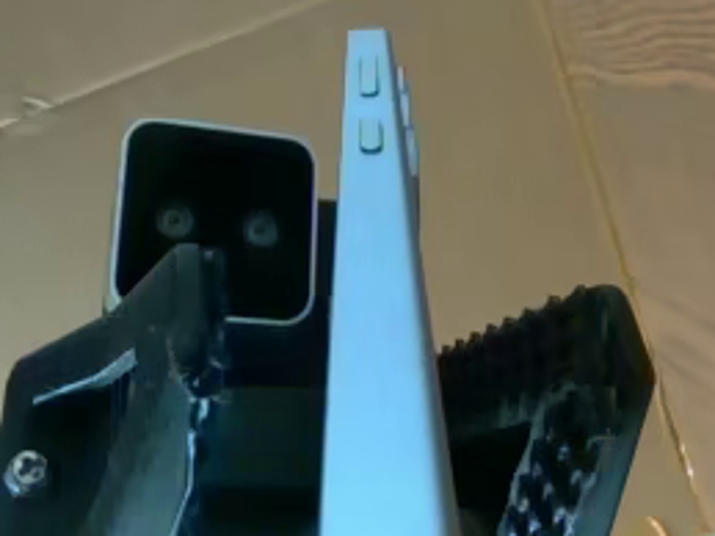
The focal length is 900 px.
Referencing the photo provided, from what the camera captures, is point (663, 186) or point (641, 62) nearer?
point (641, 62)

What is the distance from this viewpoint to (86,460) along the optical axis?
137 millimetres

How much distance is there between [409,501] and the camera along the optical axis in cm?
7.0

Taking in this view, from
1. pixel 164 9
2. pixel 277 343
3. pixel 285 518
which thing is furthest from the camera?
pixel 164 9

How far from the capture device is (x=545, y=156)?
0.77m

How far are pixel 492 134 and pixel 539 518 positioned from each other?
66.2 cm

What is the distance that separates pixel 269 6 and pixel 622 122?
29.2 cm

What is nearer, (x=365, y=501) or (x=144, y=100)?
(x=365, y=501)

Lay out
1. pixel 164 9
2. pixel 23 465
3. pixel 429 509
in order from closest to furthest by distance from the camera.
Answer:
pixel 429 509
pixel 23 465
pixel 164 9

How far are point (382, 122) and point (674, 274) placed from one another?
0.61 meters

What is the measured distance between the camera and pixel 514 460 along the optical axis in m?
0.14

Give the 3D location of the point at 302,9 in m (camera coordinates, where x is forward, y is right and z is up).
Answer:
(0.722, -0.044, 0.209)

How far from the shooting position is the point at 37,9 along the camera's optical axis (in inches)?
27.70

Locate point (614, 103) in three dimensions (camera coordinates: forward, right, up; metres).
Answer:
(0.667, 0.192, 0.123)

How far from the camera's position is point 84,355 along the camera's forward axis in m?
0.13

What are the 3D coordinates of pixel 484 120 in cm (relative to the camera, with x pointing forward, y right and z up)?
(75.8, 10.8, 12.5)

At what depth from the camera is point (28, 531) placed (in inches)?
5.25

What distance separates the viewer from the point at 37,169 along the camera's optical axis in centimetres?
73.3

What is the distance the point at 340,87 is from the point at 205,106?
11.2 centimetres

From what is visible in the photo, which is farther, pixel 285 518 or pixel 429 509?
pixel 285 518

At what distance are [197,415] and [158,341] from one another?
0.01 meters

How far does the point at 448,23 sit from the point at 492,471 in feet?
2.09

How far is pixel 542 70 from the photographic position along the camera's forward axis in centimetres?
75.3
